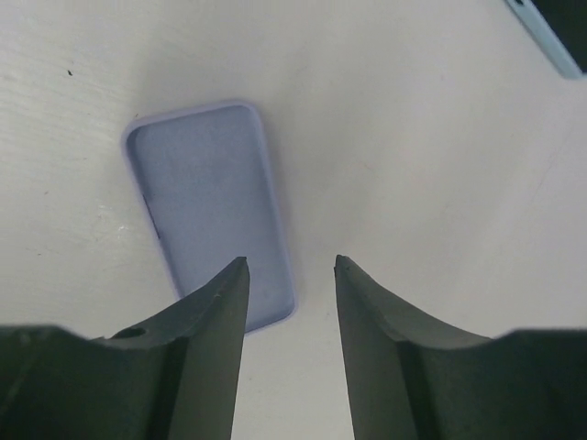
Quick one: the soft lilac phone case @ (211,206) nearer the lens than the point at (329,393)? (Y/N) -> Y
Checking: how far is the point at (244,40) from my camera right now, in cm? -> 19.0 centimeters
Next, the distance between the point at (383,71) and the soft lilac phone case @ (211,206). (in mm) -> 135 millimeters
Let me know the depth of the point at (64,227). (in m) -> 0.193 meters
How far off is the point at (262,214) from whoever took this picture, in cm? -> 22.7 centimeters
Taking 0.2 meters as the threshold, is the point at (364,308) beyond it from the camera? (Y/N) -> N
